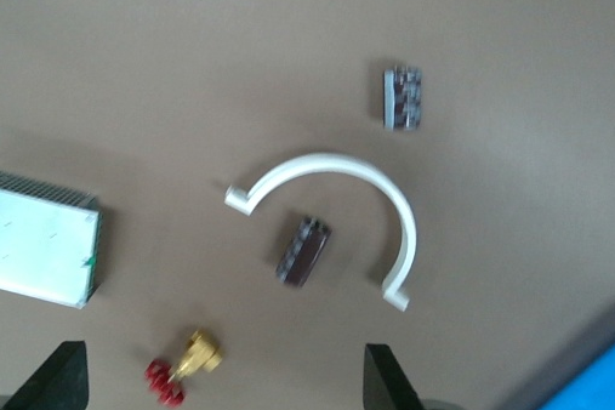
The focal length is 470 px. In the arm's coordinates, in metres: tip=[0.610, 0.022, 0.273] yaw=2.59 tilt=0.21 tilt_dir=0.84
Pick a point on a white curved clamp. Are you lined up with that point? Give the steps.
White curved clamp: at (241, 200)
Spot straight below the gripper: (254, 172)
Offset right in the image ≈ -0.010 m
Offset up in the image ≈ -0.020 m
Image right, in the arm's axes = (cos(yaw), sin(yaw)) = (cos(2.59), sin(2.59)) = (-0.852, 0.524)
Image up, in the arm's axes = (-sin(yaw), cos(yaw)) = (-0.524, -0.852)
Move = offset right · image right + offset up · image up = -0.010 · (-0.852, 0.524) + (-0.020) · (-0.524, -0.852) = (0.019, 0.012) m
Target = tip + move = (0.610, 0.022) + (0.019, 0.012) = (0.629, 0.034) m
Distance to move = √(0.019² + 0.012²) = 0.022 m
Lined up (within 0.02 m)? 0.022 ≥ 0.02, so no
